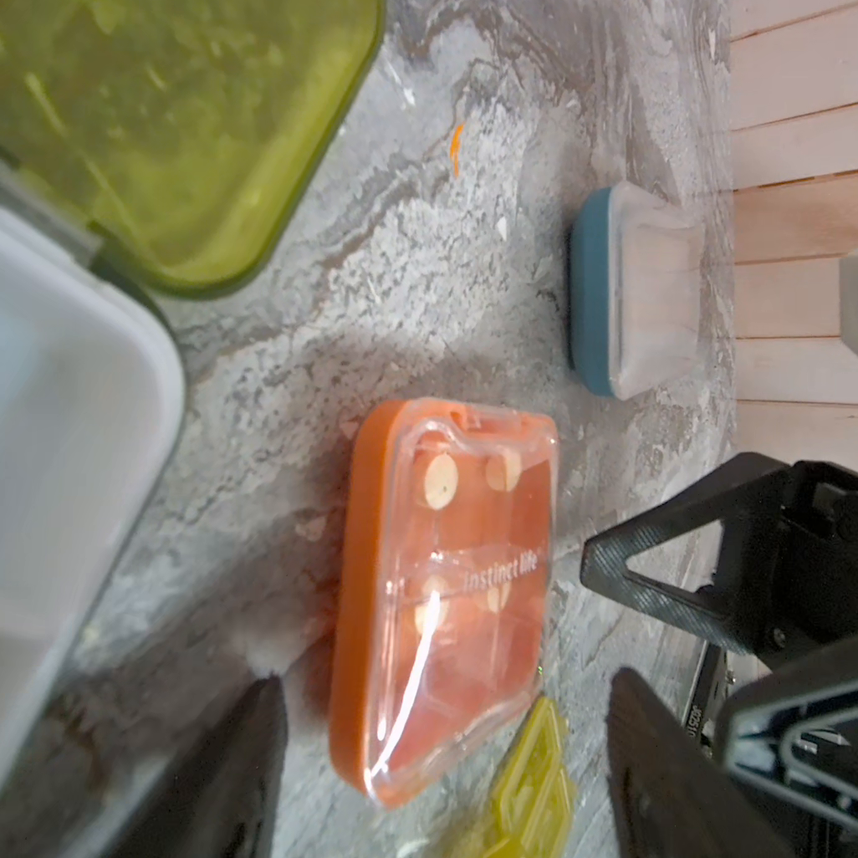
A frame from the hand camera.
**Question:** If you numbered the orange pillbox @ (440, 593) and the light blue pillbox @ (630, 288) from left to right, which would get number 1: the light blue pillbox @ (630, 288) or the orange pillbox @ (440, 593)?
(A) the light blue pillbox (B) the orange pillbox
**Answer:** (B)

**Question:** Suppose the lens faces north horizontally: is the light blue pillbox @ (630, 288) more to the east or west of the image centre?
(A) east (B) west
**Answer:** (A)

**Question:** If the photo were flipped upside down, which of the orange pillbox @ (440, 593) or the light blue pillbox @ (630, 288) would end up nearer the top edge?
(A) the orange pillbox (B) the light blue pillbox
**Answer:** (A)

